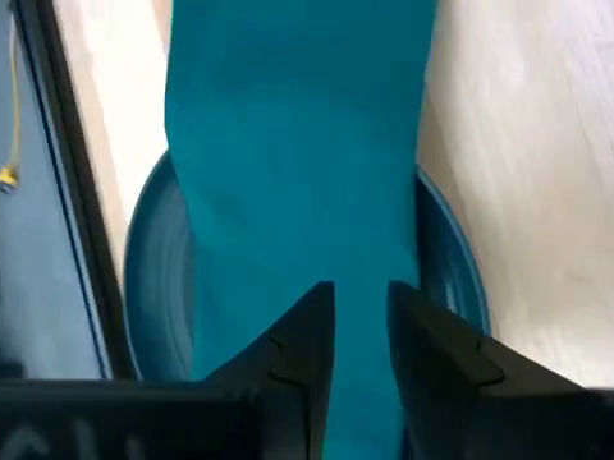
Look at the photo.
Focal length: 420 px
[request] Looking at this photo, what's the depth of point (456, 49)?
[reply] Relative to the camera, point (456, 49) sits at a depth of 164 mm.
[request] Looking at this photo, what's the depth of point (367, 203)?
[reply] Relative to the camera, point (367, 203) sits at a depth of 157 mm.
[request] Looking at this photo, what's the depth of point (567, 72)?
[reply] Relative to the camera, point (567, 72) sits at a depth of 144 mm.
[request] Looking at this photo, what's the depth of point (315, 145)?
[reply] Relative to the camera, point (315, 145) sits at a depth of 165 mm.
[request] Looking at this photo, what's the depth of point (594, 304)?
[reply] Relative to the camera, point (594, 304) sits at a depth of 144 mm.
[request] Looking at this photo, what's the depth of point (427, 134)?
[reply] Relative to the camera, point (427, 134) sits at a depth of 172 mm.
